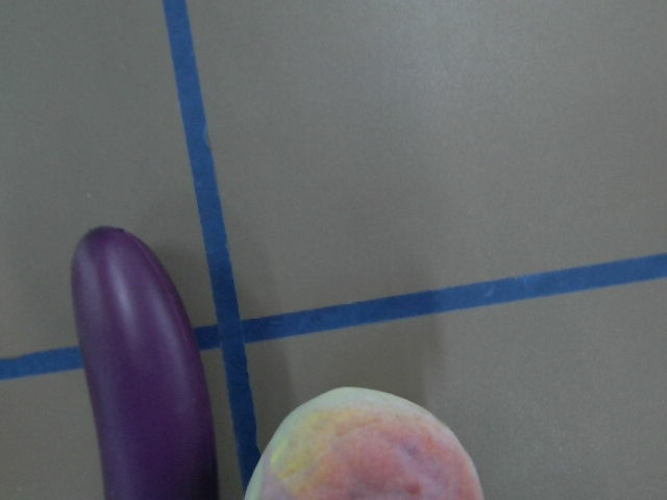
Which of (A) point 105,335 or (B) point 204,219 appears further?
(B) point 204,219

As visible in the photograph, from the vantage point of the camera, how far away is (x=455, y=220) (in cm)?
19.3

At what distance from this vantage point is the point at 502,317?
19.2 cm

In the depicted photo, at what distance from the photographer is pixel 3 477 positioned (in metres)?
0.197

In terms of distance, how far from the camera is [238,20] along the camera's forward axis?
0.196 m

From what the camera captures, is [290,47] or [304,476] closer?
[304,476]

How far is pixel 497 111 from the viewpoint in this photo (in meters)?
0.193

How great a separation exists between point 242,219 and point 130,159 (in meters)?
0.052

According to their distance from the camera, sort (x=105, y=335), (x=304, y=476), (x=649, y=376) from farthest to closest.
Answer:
(x=649, y=376), (x=105, y=335), (x=304, y=476)

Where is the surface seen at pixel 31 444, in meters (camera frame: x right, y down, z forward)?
(-0.124, 0.081, 0.197)

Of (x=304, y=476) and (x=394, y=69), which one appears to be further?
(x=394, y=69)

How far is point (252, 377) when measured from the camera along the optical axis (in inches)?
7.64

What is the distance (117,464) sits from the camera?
0.161 metres

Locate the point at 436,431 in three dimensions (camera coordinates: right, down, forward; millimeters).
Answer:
(31, 56, 147)

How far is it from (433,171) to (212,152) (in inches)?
3.54

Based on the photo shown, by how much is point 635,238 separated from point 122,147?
21.0cm

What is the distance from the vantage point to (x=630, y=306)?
0.191 m

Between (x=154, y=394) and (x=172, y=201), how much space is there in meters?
0.077

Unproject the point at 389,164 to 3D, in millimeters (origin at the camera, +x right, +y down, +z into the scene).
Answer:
(22, -34, 194)

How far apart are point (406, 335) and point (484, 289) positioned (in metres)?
0.036

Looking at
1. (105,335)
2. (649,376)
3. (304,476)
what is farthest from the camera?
(649,376)

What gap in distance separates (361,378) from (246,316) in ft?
0.172

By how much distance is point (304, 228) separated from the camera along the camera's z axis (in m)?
0.194
